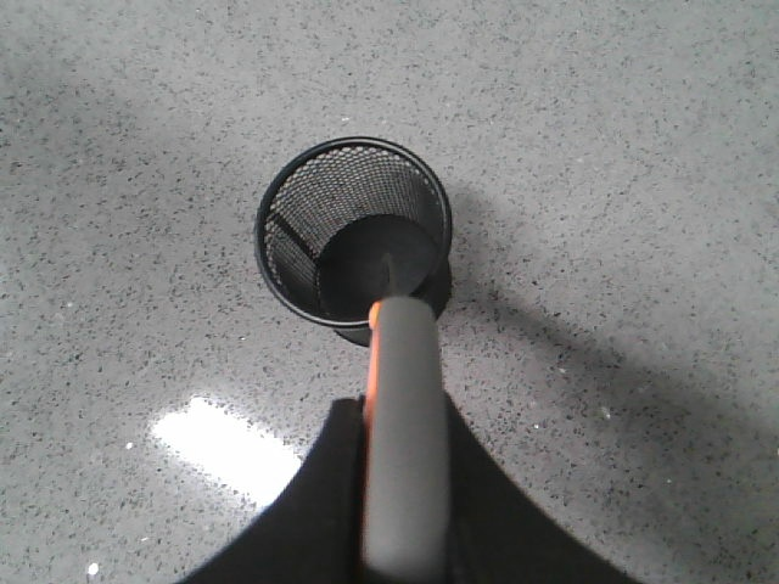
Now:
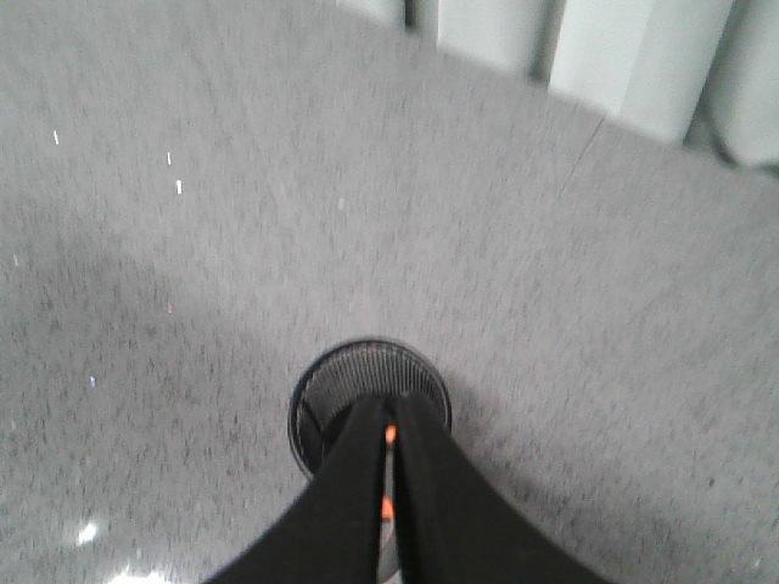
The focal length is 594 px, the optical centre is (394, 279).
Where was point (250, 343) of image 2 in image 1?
[231, 167]
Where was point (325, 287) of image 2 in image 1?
[313, 95]
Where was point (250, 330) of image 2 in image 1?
[229, 152]
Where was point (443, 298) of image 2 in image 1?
[455, 97]
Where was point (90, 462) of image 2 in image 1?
[72, 306]
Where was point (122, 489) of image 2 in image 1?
[109, 331]
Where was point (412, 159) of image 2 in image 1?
out of view
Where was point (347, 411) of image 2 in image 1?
[344, 233]
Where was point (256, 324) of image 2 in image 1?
[236, 144]
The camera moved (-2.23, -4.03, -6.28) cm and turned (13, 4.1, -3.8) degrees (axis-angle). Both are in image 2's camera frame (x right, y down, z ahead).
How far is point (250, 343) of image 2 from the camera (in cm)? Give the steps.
In image 1: (231, 167)
Lens distortion: small
With the camera's turn undone = (231, 167) rotated by (-13, -4.1, 3.8) degrees = (191, 290)
Shift in x = 191 − 250 = -59 px
Pixels from centre = 191 − 394 = -203 px
Depth = (focal length × move right − pixels from centre × move ahead) ÷ shift = (594 × (-2.23) − (-203) × (-6.28)) ÷ (-59) = (-1324.62 − 1274.84) ÷ (-59) = -2599.46 ÷ (-59) = 44.1 cm
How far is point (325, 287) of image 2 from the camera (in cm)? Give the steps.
In image 1: (313, 95)
Lens distortion: small
With the camera's turn undone = (313, 95) rotated by (-13, -4.1, 3.8) degrees = (281, 228)
Shift in y = 228 − 287 = -59 px
Pixels from centre = 228 − 279 = -51 px
Depth = (focal length × move down − pixels from centre × move ahead) ÷ shift = (594 × (-4.03) − (-51) × (-6.28)) ÷ (-59) = (-2393.82 − 320.28) ÷ (-59) = -2714.1 ÷ (-59) = 46.0 cm
